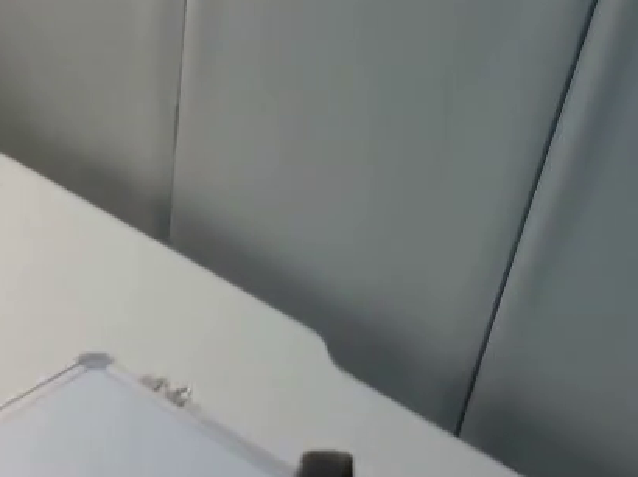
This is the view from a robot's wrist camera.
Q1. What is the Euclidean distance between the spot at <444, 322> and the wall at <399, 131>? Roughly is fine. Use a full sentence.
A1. Between the spot at <444, 322> and the wall at <399, 131>, the distance is 18 cm.

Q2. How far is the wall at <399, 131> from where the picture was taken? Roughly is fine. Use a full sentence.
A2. The wall at <399, 131> lies at roughly 80 cm from the camera.

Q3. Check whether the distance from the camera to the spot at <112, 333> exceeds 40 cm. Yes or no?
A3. yes

